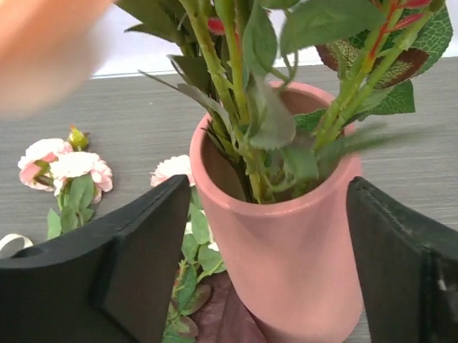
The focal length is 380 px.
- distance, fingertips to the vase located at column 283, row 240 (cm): 5
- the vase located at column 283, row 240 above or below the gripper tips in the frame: below
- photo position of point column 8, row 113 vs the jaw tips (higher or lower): higher
